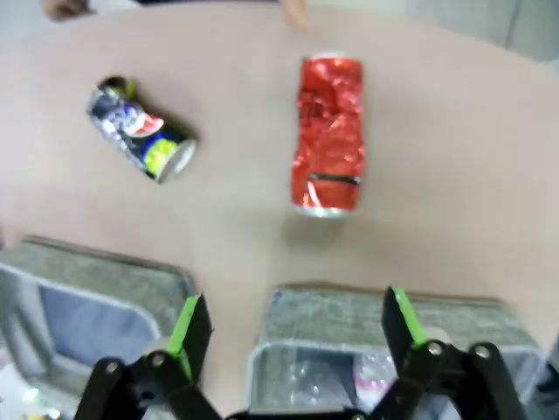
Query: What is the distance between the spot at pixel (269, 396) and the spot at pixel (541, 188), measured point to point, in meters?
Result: 0.375 m
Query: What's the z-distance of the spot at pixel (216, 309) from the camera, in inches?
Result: 12.9 in
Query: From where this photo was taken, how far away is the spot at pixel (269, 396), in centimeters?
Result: 33.0 cm
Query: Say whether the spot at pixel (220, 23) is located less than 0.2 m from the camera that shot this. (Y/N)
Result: N
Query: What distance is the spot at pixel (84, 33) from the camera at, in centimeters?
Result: 28.1 cm
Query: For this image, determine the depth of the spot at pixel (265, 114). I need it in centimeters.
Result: 27.8 cm
